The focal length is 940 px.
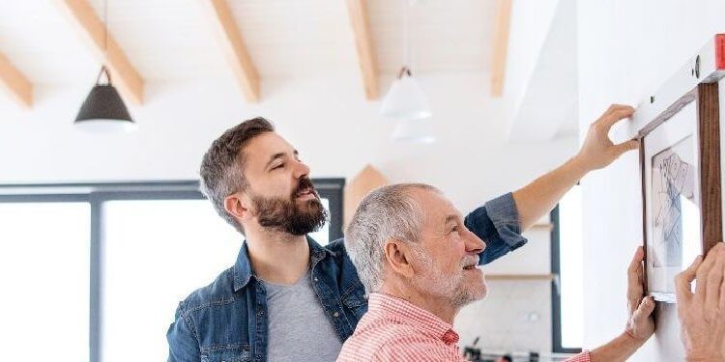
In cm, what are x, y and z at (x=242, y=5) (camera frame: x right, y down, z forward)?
(-90, -131, 700)

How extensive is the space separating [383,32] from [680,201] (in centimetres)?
599

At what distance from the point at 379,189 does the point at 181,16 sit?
5597 millimetres

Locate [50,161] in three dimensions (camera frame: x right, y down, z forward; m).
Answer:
(-2.67, -0.17, 8.04)

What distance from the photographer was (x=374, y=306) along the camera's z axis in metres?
1.79

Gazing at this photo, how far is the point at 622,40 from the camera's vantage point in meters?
2.00

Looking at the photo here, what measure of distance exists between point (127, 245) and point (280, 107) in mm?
1824

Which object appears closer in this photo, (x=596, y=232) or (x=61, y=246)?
(x=596, y=232)

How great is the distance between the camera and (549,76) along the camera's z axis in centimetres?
514

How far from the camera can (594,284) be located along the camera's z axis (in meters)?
2.42

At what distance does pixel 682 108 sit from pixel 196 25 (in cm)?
616

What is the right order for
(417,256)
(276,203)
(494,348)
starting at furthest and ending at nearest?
(494,348) > (276,203) > (417,256)

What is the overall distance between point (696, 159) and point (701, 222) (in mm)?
95

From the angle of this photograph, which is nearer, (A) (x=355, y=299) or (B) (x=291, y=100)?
(A) (x=355, y=299)

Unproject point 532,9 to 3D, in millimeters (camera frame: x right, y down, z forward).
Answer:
(896, -909, 4961)

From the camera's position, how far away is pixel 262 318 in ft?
7.38

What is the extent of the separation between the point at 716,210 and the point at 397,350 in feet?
1.89

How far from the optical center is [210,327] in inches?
90.2

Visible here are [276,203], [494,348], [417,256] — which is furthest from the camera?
[494,348]

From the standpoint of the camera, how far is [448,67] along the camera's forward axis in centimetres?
786

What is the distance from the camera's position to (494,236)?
232 centimetres

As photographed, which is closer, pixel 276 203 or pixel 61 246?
pixel 276 203

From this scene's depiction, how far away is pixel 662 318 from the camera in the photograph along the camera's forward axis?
1.71 meters
